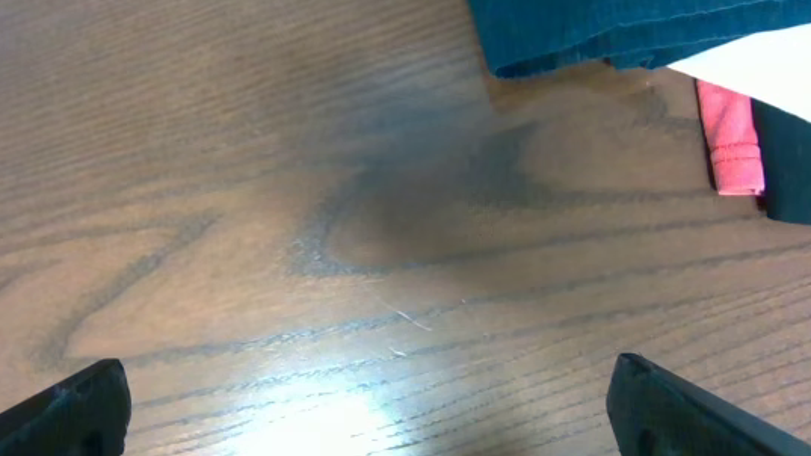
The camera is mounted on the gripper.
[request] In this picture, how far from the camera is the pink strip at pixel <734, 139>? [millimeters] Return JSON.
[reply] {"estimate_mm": 205}
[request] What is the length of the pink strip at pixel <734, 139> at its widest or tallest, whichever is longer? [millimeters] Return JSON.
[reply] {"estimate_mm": 47}
